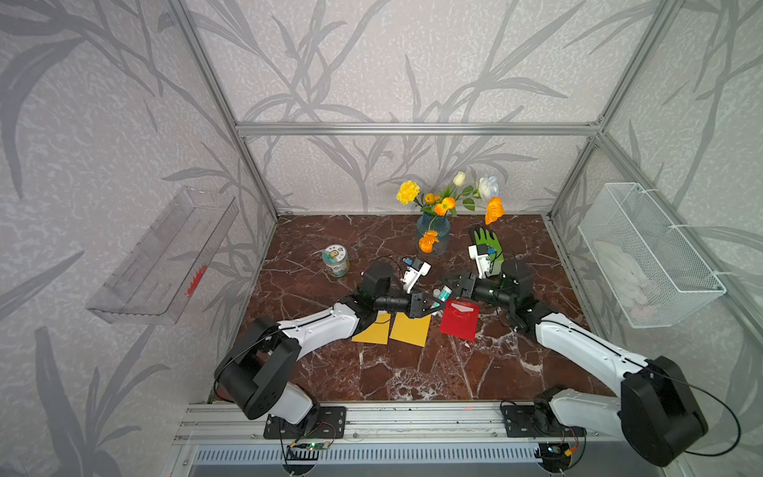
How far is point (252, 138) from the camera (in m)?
1.001
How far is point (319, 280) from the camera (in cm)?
103.9
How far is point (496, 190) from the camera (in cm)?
83.9
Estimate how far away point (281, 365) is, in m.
0.437
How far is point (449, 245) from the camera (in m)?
1.130
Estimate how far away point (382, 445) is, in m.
0.733
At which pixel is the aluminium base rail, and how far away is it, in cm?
(193, 422), 76.2 cm
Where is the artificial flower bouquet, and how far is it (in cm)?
(486, 194), 83.2 cm
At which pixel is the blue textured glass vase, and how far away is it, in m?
(440, 224), 1.014 m
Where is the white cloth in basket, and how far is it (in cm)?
(622, 272), 78.3 cm
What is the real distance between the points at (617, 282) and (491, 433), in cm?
51.3
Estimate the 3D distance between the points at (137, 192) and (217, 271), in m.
0.339
